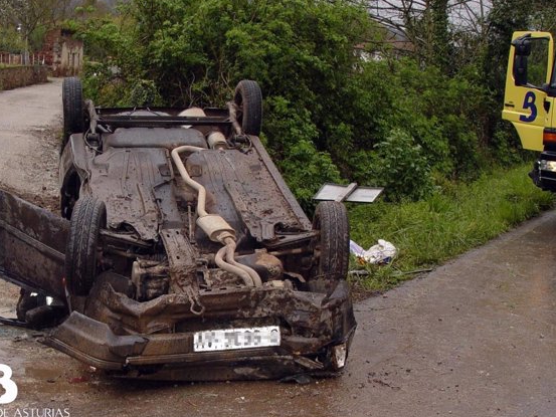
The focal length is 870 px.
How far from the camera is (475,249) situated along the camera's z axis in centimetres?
997

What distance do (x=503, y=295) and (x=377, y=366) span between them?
8.16 feet

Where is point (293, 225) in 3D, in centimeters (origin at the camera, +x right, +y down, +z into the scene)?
(11, 12, 630)

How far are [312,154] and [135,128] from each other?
426 cm

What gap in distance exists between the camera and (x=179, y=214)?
250 inches

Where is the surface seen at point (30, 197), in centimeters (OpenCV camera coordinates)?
(-311, -14, 1087)

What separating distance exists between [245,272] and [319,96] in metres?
7.48

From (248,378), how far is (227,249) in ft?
2.81

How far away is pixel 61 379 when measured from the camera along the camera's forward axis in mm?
5558

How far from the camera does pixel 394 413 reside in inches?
203

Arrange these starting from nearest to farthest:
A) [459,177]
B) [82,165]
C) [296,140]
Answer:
1. [82,165]
2. [296,140]
3. [459,177]

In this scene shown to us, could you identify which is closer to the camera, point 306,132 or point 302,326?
point 302,326

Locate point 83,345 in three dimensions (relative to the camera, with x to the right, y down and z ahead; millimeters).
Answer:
(-1147, 808, 5119)

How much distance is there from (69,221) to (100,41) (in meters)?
7.07

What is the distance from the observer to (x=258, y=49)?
1173cm

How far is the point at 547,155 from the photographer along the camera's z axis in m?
11.3

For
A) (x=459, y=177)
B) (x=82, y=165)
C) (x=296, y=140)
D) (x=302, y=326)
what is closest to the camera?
(x=302, y=326)

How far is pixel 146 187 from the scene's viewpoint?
6558 mm

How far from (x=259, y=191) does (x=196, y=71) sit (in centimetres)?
598

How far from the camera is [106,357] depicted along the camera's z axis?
16.5 ft

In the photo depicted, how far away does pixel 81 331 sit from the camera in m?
5.17

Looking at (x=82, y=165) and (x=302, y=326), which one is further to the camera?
(x=82, y=165)

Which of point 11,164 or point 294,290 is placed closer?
point 294,290
